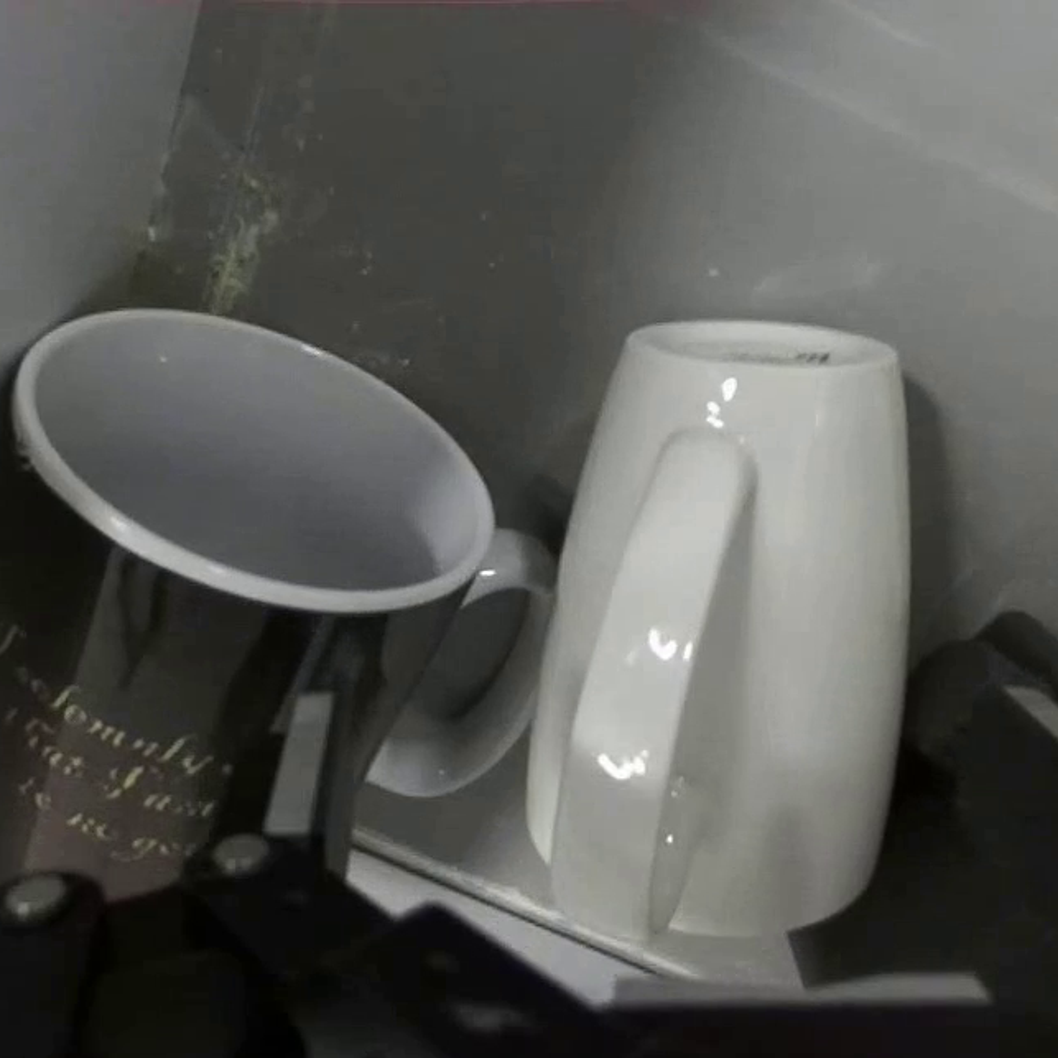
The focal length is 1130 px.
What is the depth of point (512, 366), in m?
0.233
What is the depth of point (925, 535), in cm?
23.7
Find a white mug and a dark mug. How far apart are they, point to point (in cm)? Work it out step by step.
White mug: pixel (777, 626), depth ≈ 18.6 cm
Dark mug: pixel (99, 724), depth ≈ 18.8 cm
Offset across the image ≈ 11.4 cm
Depth offset = 18.8 − 18.6 = 0.2 cm
Distance = √(offset across the image² + depth offset²) = √(11.4² + 0.2²) = 11.4 cm
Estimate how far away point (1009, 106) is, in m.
0.194
